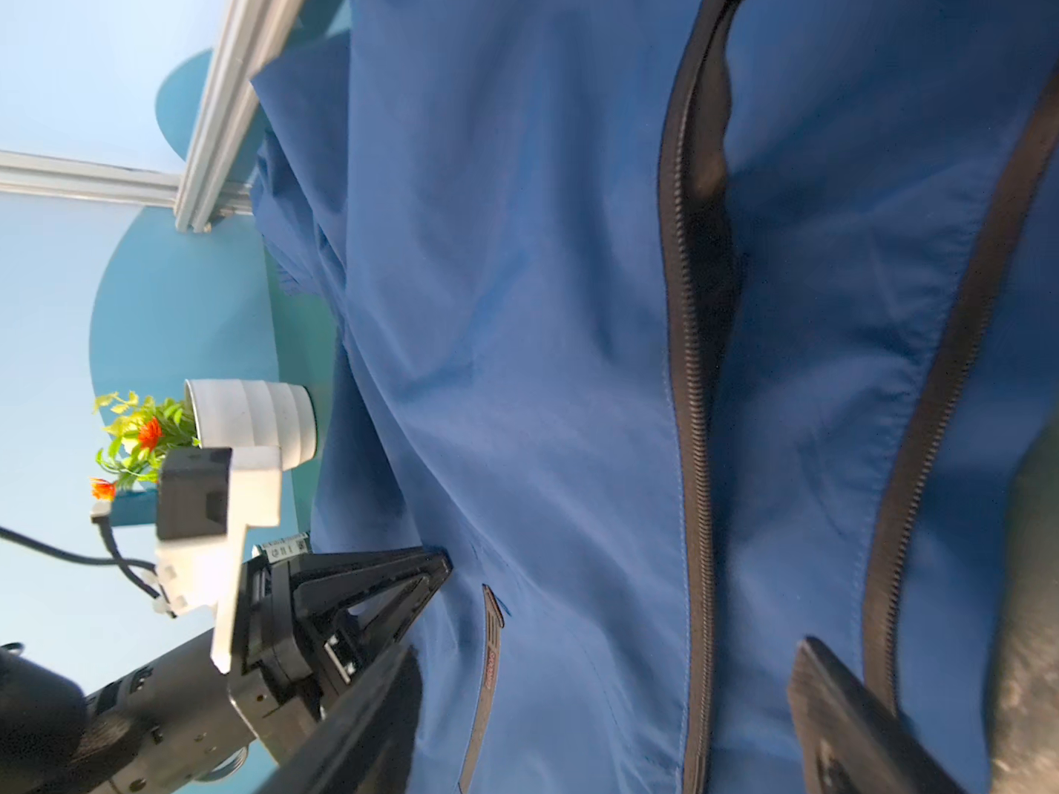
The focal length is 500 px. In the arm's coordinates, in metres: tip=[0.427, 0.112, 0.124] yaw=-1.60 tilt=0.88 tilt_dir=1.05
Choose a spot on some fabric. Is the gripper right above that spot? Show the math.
Fabric: pixel (458, 182)
Spot straight below the gripper: (775, 551)
Offset right in the picture ≈ -0.076 m
Offset up in the picture ≈ 0.104 m
Picture right, in the arm's axes = (cos(yaw), sin(yaw)) = (cos(-1.60), sin(-1.60)) = (-0.029, -1.000)
Picture up, in the arm's axes = (-sin(yaw), cos(yaw)) = (1.000, -0.029)
Move = offset right × picture right + offset up × picture up = -0.076 × (-0.029, -1.000) + 0.104 × (1.000, -0.029) = (0.106, 0.073) m
Goal = tip + move = (0.427, 0.112) + (0.106, 0.073) = (0.533, 0.185) m
Length of the move = √(0.106² + 0.073²) = 0.129 m
Lined up (within 0.02 m)? 0.129 ≥ 0.02, so no
